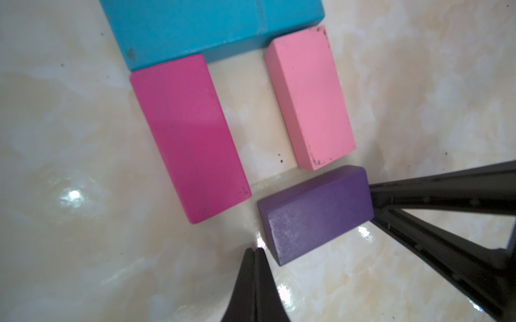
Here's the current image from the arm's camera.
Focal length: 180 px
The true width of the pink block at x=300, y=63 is 3.1 cm.
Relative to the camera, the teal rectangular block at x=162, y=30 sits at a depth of 6.8 cm.
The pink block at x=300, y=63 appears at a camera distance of 8.3 cm.
